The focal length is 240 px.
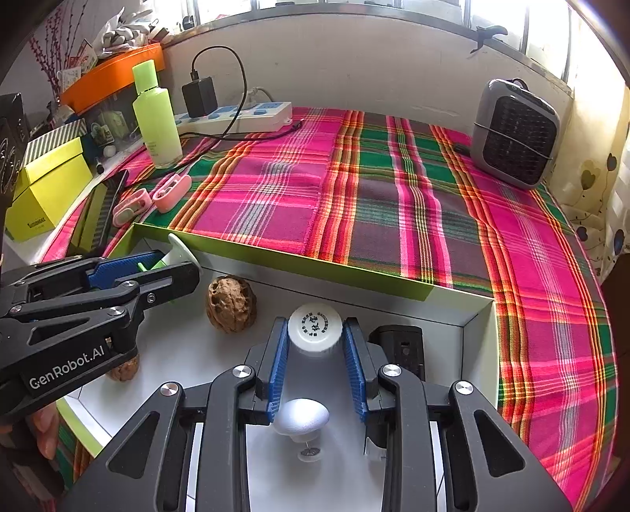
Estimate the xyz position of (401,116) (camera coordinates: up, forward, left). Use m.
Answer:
(0.301, 0.404, -0.179)

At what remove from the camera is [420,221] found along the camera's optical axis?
184mm

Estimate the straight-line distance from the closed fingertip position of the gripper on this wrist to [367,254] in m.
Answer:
0.067

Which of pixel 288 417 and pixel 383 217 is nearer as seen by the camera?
pixel 288 417

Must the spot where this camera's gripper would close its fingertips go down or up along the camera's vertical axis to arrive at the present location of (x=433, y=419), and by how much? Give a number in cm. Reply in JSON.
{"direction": "down", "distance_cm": 1.7}

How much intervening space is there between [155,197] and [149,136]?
11.5 centimetres

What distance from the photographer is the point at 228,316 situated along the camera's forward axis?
0.375 ft

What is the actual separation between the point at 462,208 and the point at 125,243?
0.288 m

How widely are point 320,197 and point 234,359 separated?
145 millimetres

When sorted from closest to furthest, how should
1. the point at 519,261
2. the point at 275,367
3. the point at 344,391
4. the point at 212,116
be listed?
the point at 275,367, the point at 344,391, the point at 519,261, the point at 212,116

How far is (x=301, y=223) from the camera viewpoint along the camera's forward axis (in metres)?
0.184

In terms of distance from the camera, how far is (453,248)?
0.166 metres

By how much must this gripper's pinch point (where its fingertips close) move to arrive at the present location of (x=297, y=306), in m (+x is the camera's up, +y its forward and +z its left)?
(0.012, 0.010, 0.010)

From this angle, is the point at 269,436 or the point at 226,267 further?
the point at 226,267

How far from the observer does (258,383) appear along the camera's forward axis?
0.074 m

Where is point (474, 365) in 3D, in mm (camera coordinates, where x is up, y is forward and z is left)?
(-53, 99, -85)

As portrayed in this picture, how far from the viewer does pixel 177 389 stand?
6.5cm

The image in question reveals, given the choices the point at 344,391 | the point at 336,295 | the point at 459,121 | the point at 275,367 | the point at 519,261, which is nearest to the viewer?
the point at 275,367

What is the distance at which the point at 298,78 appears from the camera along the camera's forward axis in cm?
38.4

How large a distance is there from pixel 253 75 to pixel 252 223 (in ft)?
1.394

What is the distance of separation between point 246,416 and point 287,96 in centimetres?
53.4

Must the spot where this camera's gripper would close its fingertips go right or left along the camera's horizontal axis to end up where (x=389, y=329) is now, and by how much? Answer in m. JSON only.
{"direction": "right", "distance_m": 0.035}

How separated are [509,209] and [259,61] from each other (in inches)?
20.15

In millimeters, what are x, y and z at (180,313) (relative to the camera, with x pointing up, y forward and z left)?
(-32, 139, 86)

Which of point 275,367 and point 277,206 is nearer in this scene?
point 275,367

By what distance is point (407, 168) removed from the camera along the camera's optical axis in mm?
235

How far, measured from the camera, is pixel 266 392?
0.237 ft
